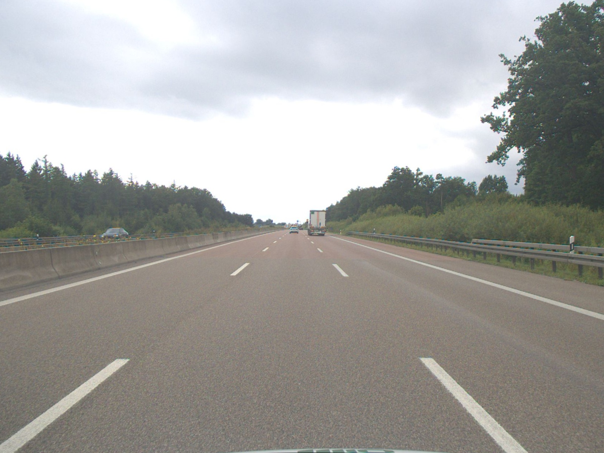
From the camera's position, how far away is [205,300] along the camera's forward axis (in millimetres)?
12617

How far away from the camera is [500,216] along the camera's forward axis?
38684 millimetres

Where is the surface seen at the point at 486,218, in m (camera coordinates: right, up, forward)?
(11.89, 0.49, 39.06)

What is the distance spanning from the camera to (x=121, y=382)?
238 inches

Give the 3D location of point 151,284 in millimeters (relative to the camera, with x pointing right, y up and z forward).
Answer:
(-3904, -1429, 15955)

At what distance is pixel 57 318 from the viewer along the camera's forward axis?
1006 centimetres

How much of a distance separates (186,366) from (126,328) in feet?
9.02

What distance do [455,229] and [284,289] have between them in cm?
3387

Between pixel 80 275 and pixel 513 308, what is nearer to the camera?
pixel 513 308

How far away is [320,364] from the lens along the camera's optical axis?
6.89 metres

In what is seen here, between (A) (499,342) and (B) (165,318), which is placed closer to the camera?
(A) (499,342)

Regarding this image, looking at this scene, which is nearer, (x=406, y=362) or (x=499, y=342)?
(x=406, y=362)

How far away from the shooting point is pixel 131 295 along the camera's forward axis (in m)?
13.5

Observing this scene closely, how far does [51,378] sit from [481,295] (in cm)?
1028

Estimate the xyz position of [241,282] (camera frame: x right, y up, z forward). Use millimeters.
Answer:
(-1638, -1444, 16656)

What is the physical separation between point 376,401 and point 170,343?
363 centimetres

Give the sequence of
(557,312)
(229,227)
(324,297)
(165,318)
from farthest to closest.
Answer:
1. (229,227)
2. (324,297)
3. (557,312)
4. (165,318)

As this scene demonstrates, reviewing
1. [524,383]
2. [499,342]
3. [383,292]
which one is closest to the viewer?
[524,383]

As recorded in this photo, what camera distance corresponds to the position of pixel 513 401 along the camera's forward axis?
5.42 meters

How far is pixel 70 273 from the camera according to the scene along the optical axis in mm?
17736

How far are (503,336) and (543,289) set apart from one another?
23.9ft

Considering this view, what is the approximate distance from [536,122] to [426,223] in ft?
47.0

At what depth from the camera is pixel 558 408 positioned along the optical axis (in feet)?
17.1
